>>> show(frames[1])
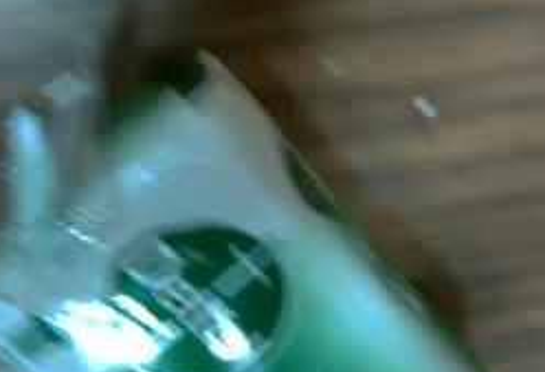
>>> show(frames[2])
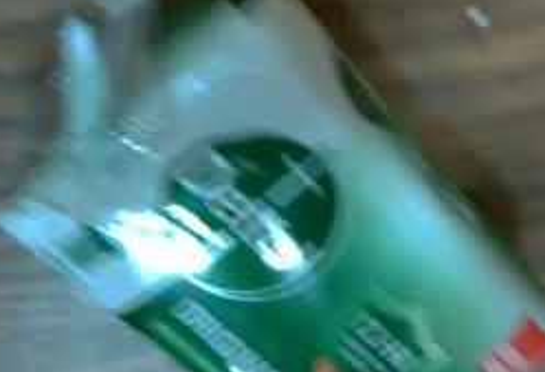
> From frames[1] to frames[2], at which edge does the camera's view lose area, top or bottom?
Top.
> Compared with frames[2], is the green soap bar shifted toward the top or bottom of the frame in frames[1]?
Bottom.
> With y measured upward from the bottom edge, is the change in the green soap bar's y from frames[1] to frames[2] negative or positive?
Positive.
